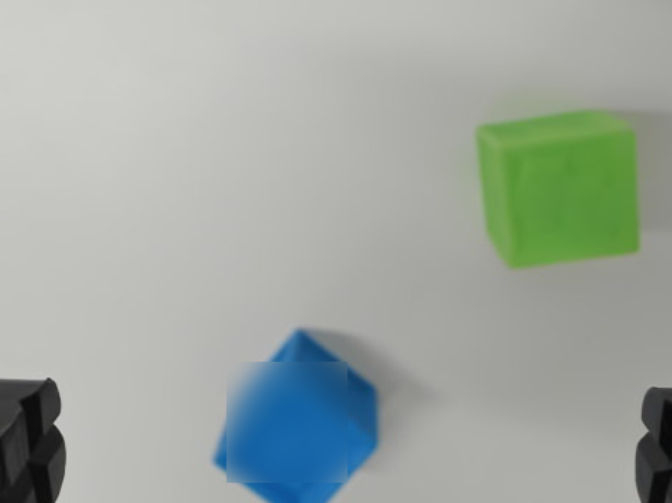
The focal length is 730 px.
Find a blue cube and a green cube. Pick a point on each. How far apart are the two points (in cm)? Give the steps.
Blue cube: pixel (302, 418), depth ~ 32.6 cm
Green cube: pixel (558, 173), depth ~ 30.1 cm
Gap in the image plane ~ 15.3 cm
Depth gap = 32.6 - 30.1 = 2.5 cm
Total distance = sqrt(gap in the image plane**2 + depth gap**2) = sqrt(15.3**2 + 2.5**2) = 15.5 cm
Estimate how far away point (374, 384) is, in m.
0.376
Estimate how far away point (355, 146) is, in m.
0.348
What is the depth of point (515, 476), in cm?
38.9
